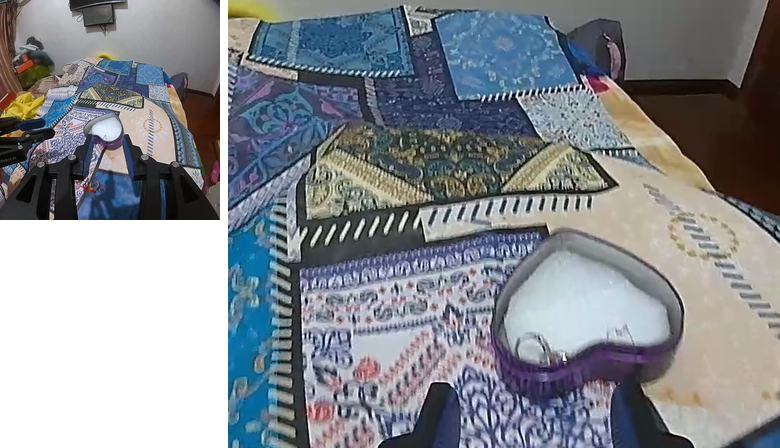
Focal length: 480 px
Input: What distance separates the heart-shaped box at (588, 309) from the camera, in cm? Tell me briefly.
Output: The heart-shaped box at (588, 309) lies at roughly 25.7 centimetres from the camera.
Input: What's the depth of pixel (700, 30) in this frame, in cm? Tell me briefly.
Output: The camera is separated from pixel (700, 30) by 183.4 centimetres.
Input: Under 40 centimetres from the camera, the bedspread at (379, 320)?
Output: yes
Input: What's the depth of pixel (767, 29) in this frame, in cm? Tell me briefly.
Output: The z-distance from the camera to pixel (767, 29) is 179.1 centimetres.
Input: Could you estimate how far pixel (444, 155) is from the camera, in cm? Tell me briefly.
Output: The distance between the lens and pixel (444, 155) is 37.5 centimetres.
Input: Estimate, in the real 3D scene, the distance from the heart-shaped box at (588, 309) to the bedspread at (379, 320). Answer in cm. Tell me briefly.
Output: Between the heart-shaped box at (588, 309) and the bedspread at (379, 320), the distance is 11.9 centimetres.
